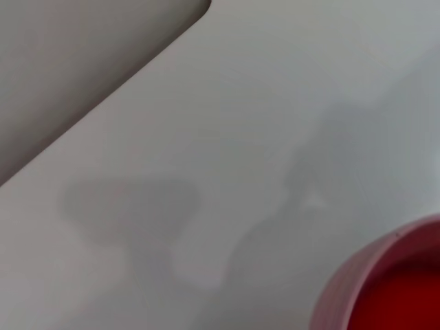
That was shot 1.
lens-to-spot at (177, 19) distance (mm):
433
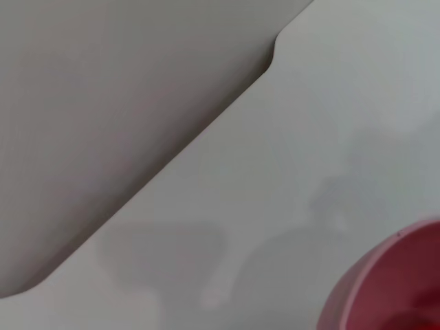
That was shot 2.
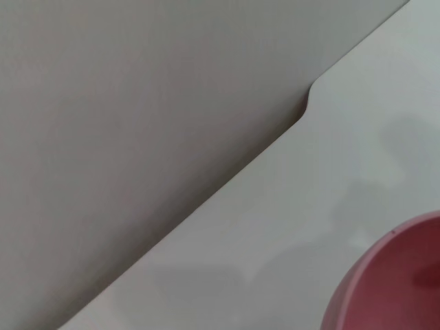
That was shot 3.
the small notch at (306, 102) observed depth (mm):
488
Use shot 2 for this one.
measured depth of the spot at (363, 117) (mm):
406
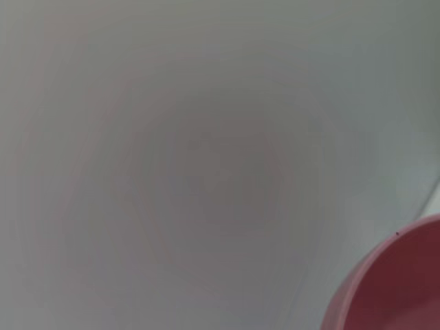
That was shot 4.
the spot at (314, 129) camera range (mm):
423
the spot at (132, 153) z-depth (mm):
301
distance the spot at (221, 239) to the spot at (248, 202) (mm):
42
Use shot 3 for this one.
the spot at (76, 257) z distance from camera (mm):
344
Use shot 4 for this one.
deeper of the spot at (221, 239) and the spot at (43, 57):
spot at (221, 239)
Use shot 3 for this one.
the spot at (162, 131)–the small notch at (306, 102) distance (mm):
220
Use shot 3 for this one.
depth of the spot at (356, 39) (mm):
500
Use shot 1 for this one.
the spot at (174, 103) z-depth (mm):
375
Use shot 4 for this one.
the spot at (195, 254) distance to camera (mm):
330
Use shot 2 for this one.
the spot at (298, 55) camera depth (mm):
456
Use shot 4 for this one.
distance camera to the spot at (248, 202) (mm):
369
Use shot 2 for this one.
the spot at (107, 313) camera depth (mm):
333
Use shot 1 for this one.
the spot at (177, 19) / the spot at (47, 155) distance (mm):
192
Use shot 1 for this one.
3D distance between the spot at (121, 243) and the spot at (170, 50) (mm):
189
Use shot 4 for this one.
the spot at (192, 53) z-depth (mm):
325
